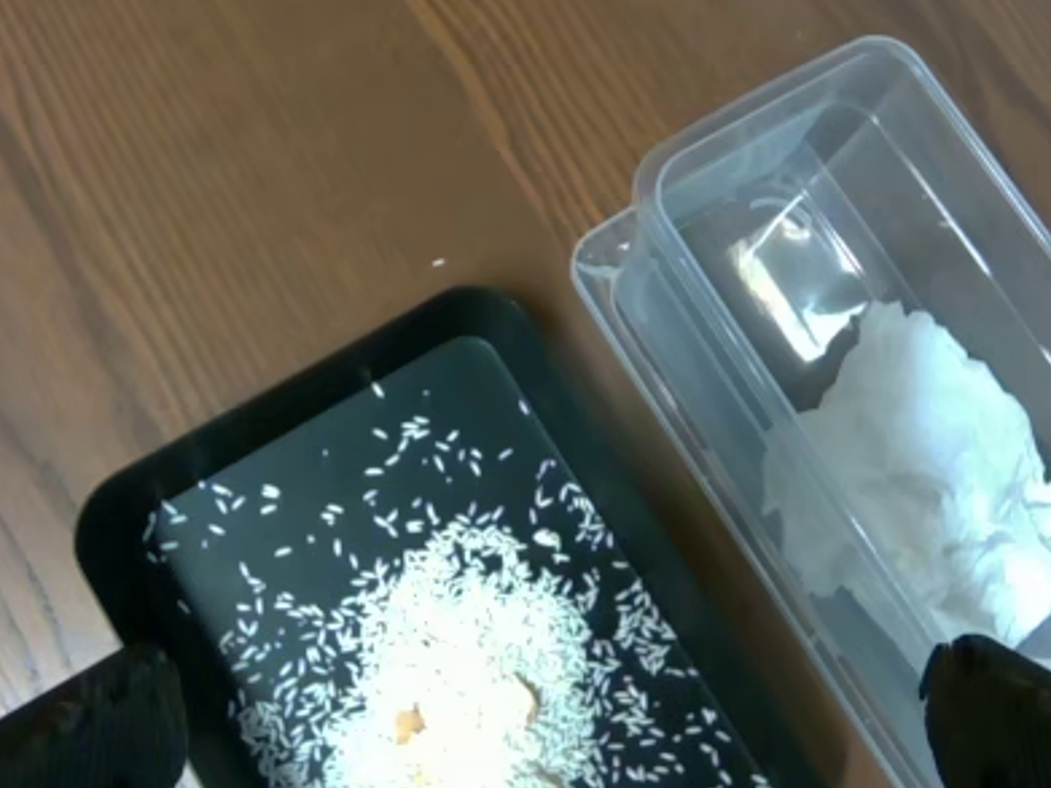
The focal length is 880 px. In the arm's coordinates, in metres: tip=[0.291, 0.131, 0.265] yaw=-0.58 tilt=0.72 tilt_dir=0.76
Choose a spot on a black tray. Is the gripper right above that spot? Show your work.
Black tray: pixel (288, 442)
Where the gripper would land: (415, 614)
Gap right in the image ≈ -0.056 m
Gap up in the image ≈ 0.070 m
Image right, in the arm's axes = (cos(yaw), sin(yaw)) = (cos(-0.58), sin(-0.58)) = (0.836, -0.548)
Image up, in the arm's axes = (-sin(yaw), cos(yaw)) = (0.548, 0.836)
Move = gap right × image right + gap up × image up = -0.056 × (0.836, -0.548) + 0.070 × (0.548, 0.836) = (-0.008, 0.089) m
Target = tip + move = (0.291, 0.131) + (-0.008, 0.089) = (0.283, 0.220) m
Length of the move = √((-0.008)² + 0.089²) = 0.089 m
Lined up (within 0.02 m)? 0.089 ≥ 0.02, so no
